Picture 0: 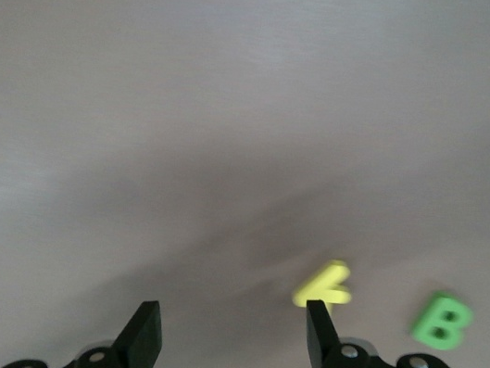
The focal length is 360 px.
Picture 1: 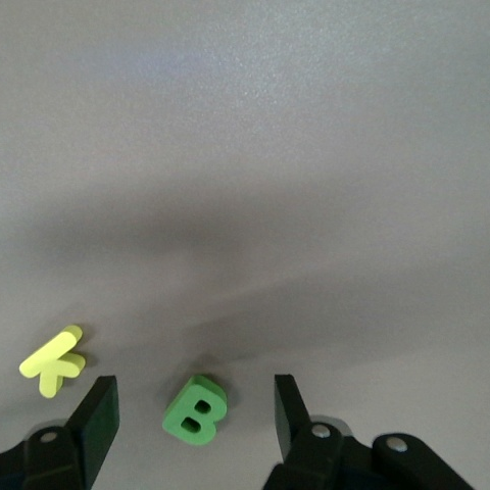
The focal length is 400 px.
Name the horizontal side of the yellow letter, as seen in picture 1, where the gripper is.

right

